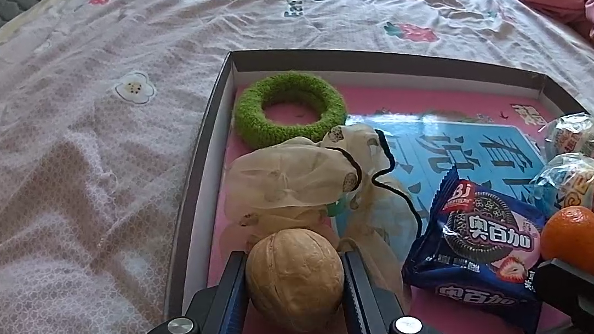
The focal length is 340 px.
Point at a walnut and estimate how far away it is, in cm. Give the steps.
Position in the image: (295, 279)
Edge pixels: (249, 288), (343, 275)
Span in pixels = √((343 - 249)² + (288 - 275)²) = 95 px
Actual span ≈ 3.0 cm
Depth = focal length · actual span / span in pixels = 340 · 3.0 / 95 = 10.7 cm
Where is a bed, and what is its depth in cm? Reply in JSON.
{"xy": [46, 148], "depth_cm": 17.9}
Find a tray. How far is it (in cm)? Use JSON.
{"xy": [194, 215], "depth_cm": 13.7}
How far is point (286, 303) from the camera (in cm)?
9.7
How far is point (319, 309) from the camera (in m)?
0.097
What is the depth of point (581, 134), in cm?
16.1
